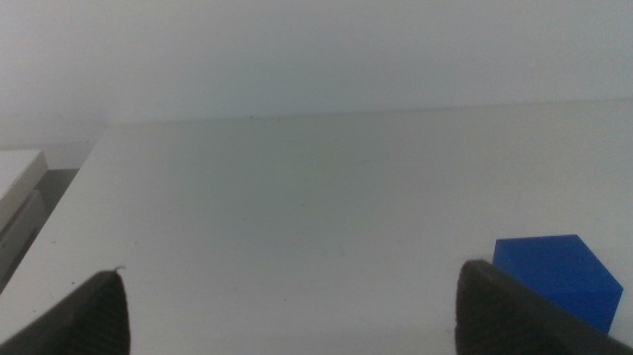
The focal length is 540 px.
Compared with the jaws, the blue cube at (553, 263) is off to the right.
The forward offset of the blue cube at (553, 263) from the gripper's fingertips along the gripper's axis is 0.158 m.
